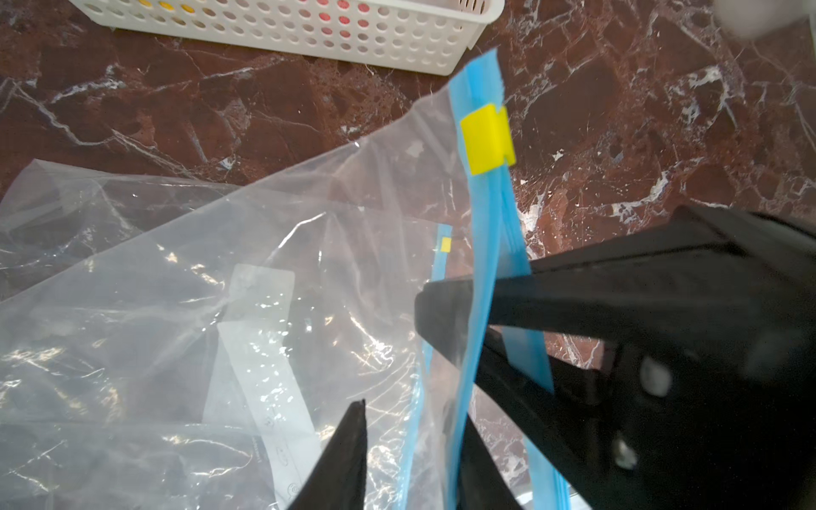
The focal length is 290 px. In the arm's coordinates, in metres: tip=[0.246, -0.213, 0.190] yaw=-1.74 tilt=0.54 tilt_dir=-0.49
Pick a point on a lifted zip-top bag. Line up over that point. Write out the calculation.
Lifted zip-top bag: at (308, 247)
Going straight down, the gripper lands at: (372, 319)
Error right in the image: about -0.059 m
Error up in the image: about 0.064 m
Image right, in the arm's axes = (cos(yaw), sin(yaw)) = (cos(-1.74), sin(-1.74)) = (-0.168, -0.986)
Image up, in the arm's axes = (-sin(yaw), cos(yaw)) = (0.986, -0.168)
Move = error right * image right + error up * image up = -0.059 * (-0.168, -0.986) + 0.064 * (0.986, -0.168) = (0.073, 0.047) m
Target = tip + move = (0.246, -0.213) + (0.073, 0.047) = (0.319, -0.166) m
Length of the move = sqrt(0.073^2 + 0.047^2) = 0.087 m
Already lined up (within 0.02 m)? 0.087 >= 0.02, so no
